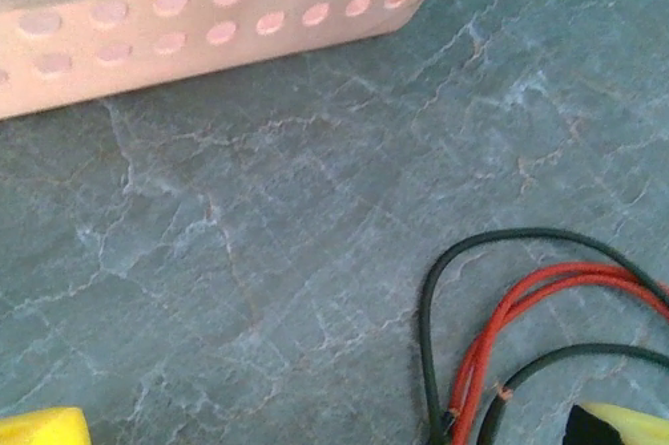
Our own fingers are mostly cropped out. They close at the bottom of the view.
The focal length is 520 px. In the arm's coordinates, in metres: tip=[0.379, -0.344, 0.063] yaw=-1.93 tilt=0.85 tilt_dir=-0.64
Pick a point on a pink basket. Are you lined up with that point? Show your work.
Pink basket: at (0, 39)
Spot straight below the gripper: (271, 432)
Gap right in the picture ≈ -0.068 m
Gap up in the picture ≈ 0.079 m
Picture right, in the arm's axes = (cos(yaw), sin(yaw)) = (cos(-1.93), sin(-1.93)) = (-0.352, -0.936)
Picture up, in the arm's axes = (-sin(yaw), cos(yaw)) = (0.936, -0.352)
Move = gap right · picture right + gap up · picture up = -0.068 · (-0.352, -0.936) + 0.079 · (0.936, -0.352) = (0.098, 0.036) m
New position = tip + move = (0.379, -0.344) + (0.098, 0.036) = (0.477, -0.308) m
Length of the move = √(0.098² + 0.036²) = 0.104 m
Lined up (within 0.02 m)? 0.104 ≥ 0.02, so no
